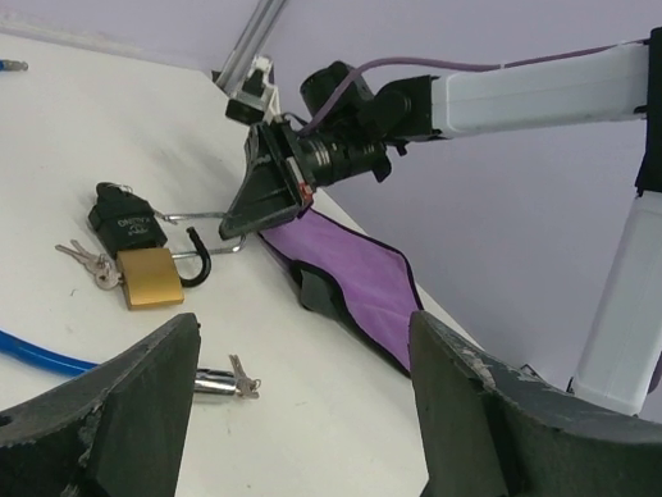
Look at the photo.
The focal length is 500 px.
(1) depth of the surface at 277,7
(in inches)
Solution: 34.5 in
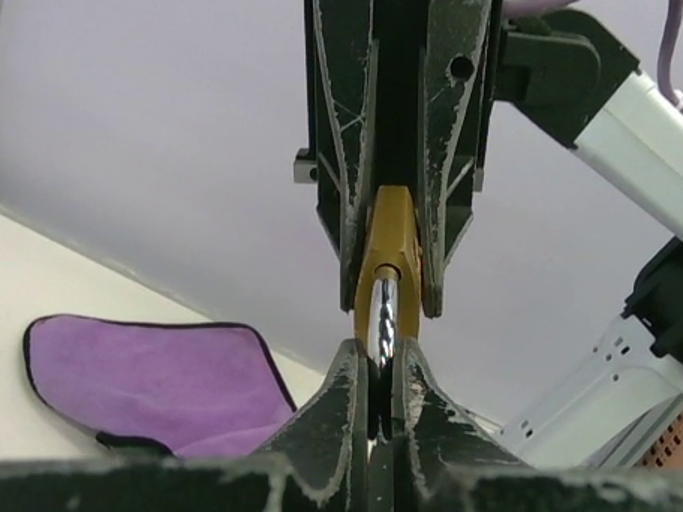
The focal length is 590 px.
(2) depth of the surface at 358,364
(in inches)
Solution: 4.8 in
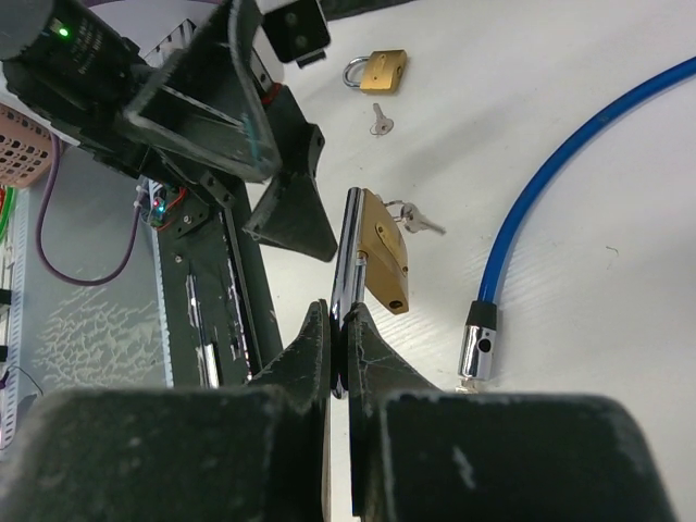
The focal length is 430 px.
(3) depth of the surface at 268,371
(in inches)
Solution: 3.5 in
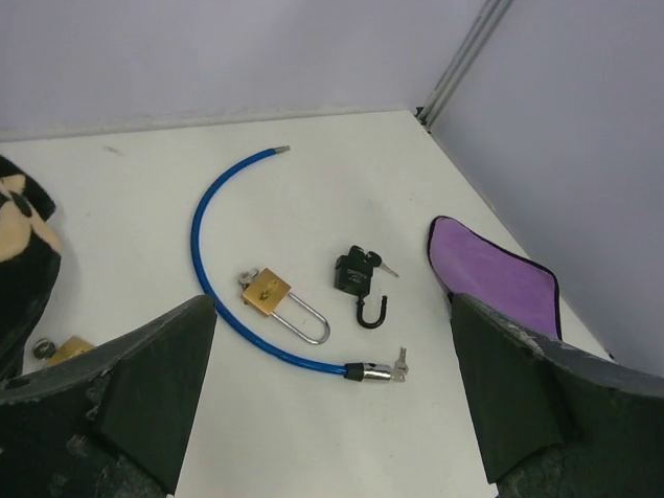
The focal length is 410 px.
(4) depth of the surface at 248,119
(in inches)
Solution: 29.4 in
